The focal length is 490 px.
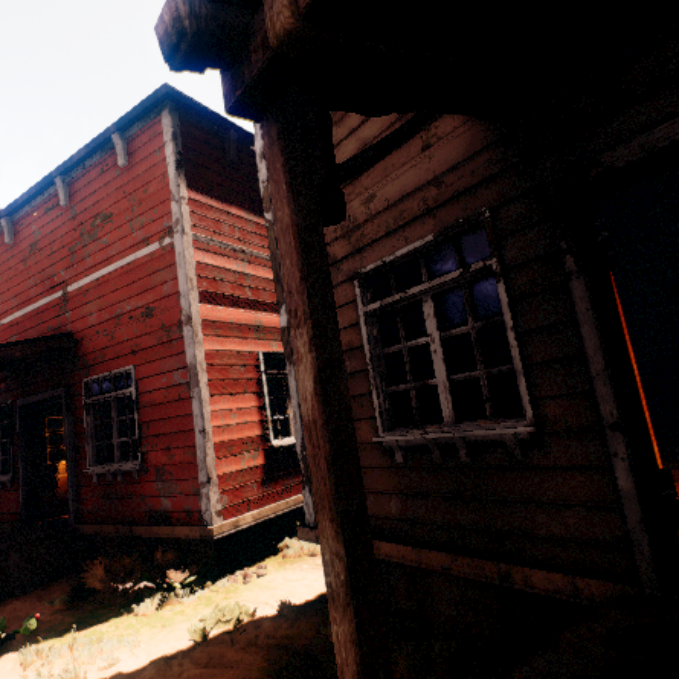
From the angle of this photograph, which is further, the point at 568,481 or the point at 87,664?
the point at 87,664

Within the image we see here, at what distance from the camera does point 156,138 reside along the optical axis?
7.16 meters

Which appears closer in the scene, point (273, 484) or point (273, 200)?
point (273, 200)

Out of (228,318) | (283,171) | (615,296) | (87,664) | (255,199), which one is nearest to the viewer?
(283,171)

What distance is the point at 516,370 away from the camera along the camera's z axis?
10.7 ft

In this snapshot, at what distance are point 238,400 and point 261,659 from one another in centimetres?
364

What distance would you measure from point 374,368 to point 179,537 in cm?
426

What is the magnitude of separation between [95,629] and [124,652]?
0.88 metres

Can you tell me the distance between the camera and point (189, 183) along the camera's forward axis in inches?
279

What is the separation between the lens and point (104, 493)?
7.39 m

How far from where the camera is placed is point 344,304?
4.62 m

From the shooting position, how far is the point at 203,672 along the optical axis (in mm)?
3846

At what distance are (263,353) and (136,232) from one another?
2.72 m

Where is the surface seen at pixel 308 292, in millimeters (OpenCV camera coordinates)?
(-130, -192, 1954)

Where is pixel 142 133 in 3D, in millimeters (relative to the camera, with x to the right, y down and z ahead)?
(-3094, -3227, 7346)

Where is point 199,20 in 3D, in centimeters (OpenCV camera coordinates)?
(-49, -111, 164)

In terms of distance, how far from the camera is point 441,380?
3.82 meters

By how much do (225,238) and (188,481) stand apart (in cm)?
367

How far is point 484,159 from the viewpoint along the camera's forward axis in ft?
11.3

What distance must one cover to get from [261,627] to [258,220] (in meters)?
6.16

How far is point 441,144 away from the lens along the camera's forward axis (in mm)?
3705

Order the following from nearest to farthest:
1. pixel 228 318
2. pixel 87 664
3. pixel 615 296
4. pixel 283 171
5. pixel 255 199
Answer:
1. pixel 283 171
2. pixel 615 296
3. pixel 87 664
4. pixel 228 318
5. pixel 255 199

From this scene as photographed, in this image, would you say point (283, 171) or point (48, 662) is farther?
point (48, 662)
